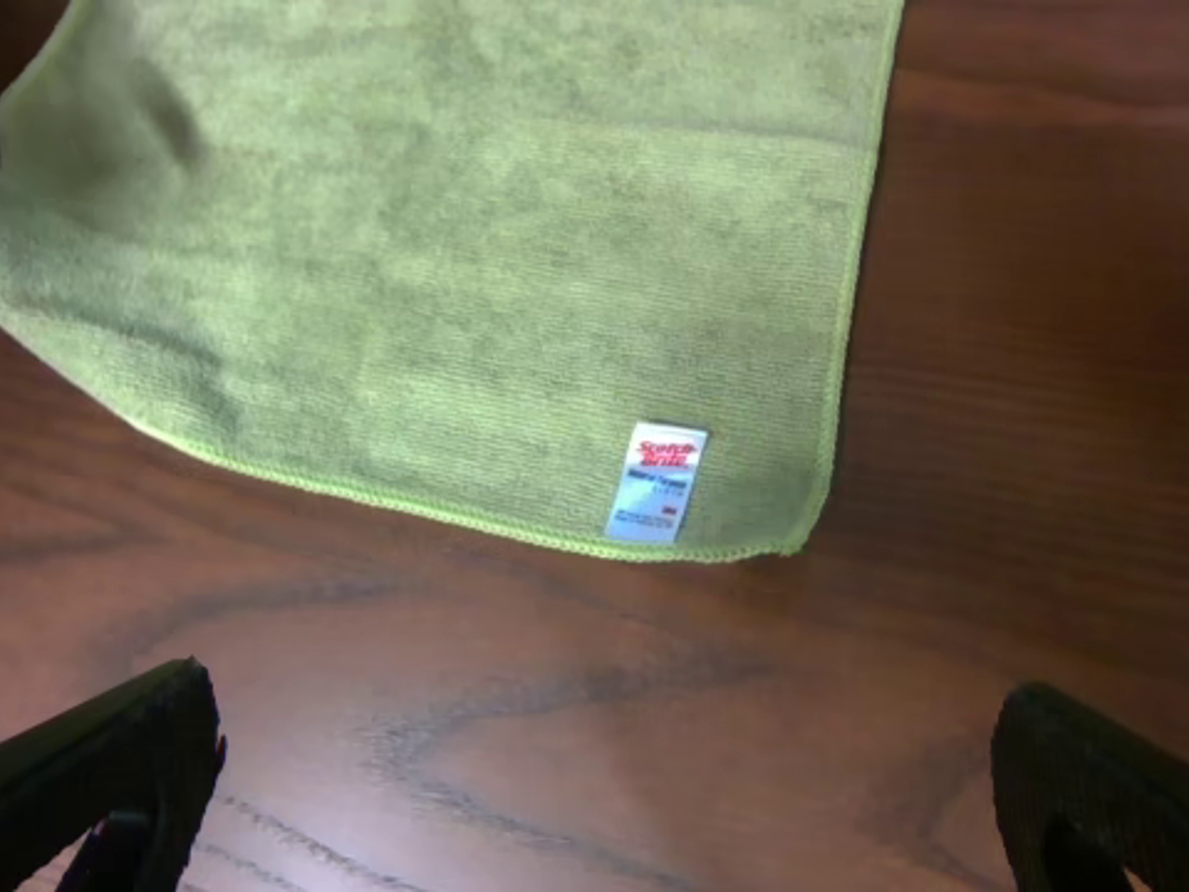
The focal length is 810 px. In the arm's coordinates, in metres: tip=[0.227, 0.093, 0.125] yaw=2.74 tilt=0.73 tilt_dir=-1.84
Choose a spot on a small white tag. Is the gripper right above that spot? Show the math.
Small white tag: pixel (667, 447)
Going straight down, the gripper lands at: (661, 706)
Error right in the picture: about 0.004 m
Error up in the picture: about 0.072 m
Picture right, in the arm's axes = (cos(yaw), sin(yaw)) = (cos(2.74), sin(2.74)) = (-0.920, 0.391)
Picture up, in the arm's axes = (-sin(yaw), cos(yaw)) = (-0.391, -0.920)
Move = error right * picture right + error up * picture up = 0.004 * (-0.920, 0.391) + 0.072 * (-0.391, -0.920) = (-0.032, -0.065) m
Goal = tip + move = (0.227, 0.093) + (-0.032, -0.065) = (0.195, 0.028) m
Distance to move = sqrt((-0.032)^2 + (-0.065)^2) = 0.072 m
Lined up (within 0.02 m)? 0.072 >= 0.02, so no
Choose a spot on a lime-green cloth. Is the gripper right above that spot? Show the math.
Lime-green cloth: pixel (402, 239)
Going straight down, the gripper lands at: (661, 706)
Error right in the picture: about -0.083 m
Error up in the picture: about 0.146 m
Picture right, in the arm's axes = (cos(yaw), sin(yaw)) = (cos(2.74), sin(2.74)) = (-0.920, 0.391)
Picture up, in the arm's axes = (-sin(yaw), cos(yaw)) = (-0.391, -0.920)
Move = error right * picture right + error up * picture up = -0.083 * (-0.920, 0.391) + 0.146 * (-0.391, -0.920) = (0.019, -0.167) m
Goal = tip + move = (0.227, 0.093) + (0.019, -0.167) = (0.246, -0.074) m
Distance to move = sqrt(0.019^2 + (-0.167)^2) = 0.168 m
Lined up (within 0.02 m)? 0.168 >= 0.02, so no
